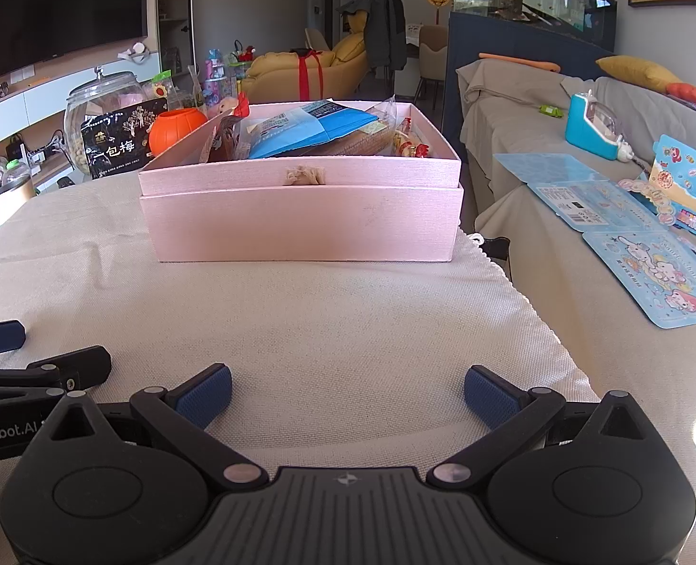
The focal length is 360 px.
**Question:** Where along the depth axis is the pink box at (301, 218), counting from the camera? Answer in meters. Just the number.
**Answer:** 0.203

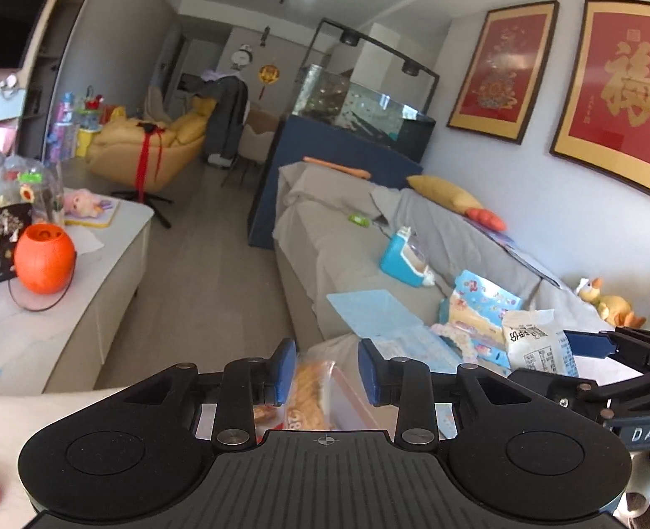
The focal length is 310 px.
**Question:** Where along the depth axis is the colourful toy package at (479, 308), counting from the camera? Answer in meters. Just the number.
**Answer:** 1.024

